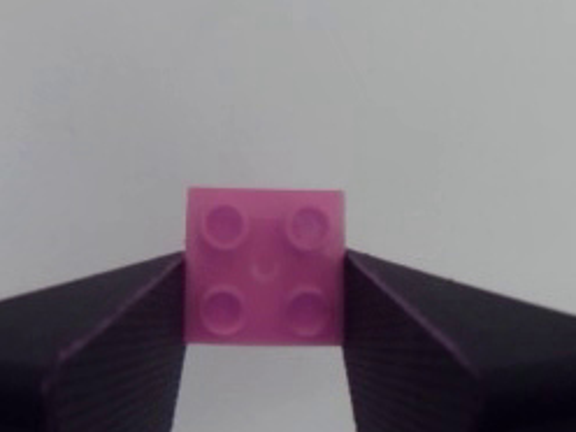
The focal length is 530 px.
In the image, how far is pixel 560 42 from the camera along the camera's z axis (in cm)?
19.2

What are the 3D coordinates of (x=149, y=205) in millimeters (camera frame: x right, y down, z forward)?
(-41, -2, 154)

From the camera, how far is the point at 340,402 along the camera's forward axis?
0.507ft

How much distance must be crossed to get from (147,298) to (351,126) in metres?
0.111

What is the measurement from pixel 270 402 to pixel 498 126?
4.79 inches

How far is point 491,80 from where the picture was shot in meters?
0.182

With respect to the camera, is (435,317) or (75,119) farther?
(75,119)

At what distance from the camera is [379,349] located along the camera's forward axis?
0.253 ft

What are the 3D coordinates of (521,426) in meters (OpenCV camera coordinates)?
(0.021, 0.020, 0.042)

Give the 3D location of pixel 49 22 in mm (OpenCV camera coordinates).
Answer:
(-81, -64, 158)

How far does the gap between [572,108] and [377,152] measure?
8.9cm

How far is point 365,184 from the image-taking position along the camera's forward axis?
0.547 feet

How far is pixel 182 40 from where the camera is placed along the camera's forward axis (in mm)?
164

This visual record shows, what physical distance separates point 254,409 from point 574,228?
129mm

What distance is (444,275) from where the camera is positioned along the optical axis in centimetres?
16.6

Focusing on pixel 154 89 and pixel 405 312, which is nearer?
pixel 405 312

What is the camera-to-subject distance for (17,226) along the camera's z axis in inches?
5.76

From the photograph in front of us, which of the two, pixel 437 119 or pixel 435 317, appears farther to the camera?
pixel 437 119

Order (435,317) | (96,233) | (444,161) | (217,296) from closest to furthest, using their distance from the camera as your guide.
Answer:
1. (435,317)
2. (217,296)
3. (96,233)
4. (444,161)

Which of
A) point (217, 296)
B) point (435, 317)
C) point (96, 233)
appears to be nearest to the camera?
point (435, 317)

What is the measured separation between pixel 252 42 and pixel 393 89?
5.1cm

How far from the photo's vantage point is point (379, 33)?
17.7cm

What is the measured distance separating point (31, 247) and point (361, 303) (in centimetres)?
10.6
